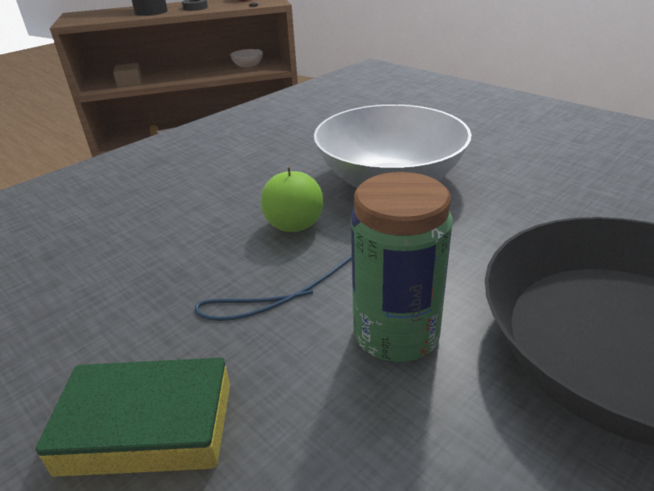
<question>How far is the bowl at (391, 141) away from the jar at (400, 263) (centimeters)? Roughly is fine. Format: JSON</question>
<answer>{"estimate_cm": 39}</answer>
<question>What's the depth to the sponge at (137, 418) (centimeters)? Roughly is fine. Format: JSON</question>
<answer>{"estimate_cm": 35}</answer>
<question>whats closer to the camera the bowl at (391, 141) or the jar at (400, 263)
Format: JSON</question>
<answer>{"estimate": "jar"}</answer>
